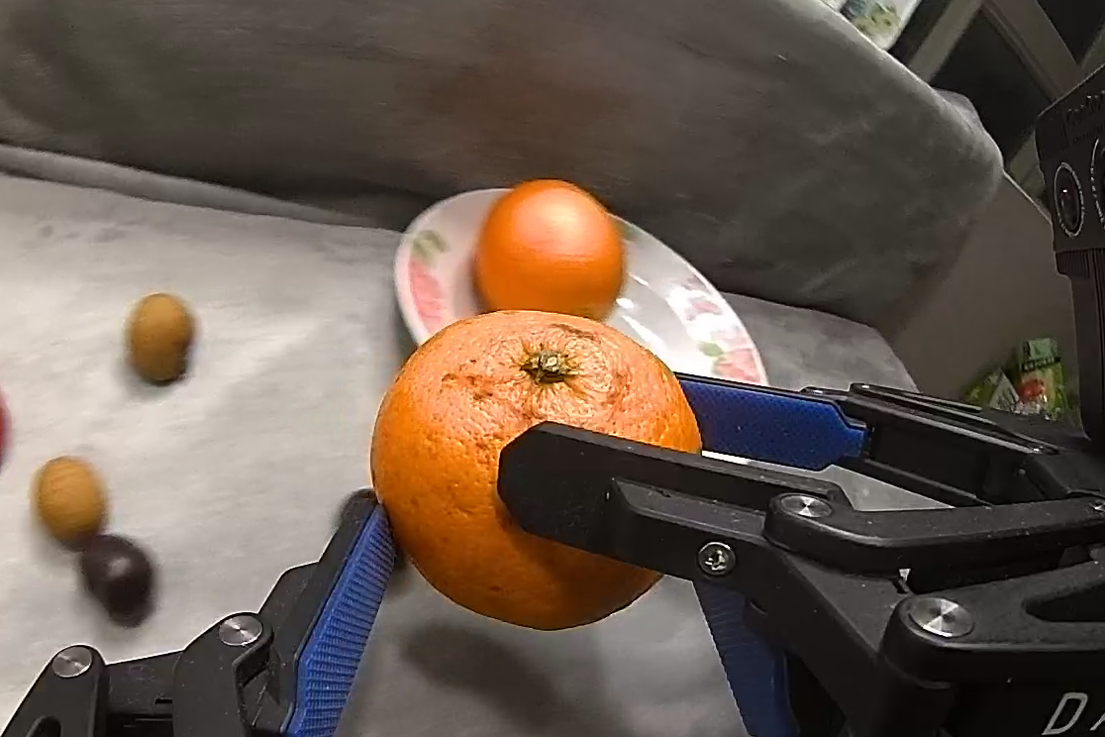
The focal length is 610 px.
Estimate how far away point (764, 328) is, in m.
0.385
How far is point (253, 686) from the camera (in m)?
0.066
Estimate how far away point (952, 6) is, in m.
1.026
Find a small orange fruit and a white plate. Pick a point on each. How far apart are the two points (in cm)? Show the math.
Small orange fruit: at (550, 249), depth ≈ 23.7 cm
White plate: at (670, 307), depth ≈ 32.1 cm
Difference in the image plane ≈ 6.8 cm
Depth difference = 32.1 - 23.7 = 8.4 cm
Total distance = √(difference in the image plane² + depth difference²) = √(6.8² + 8.4²) = 10.8 cm
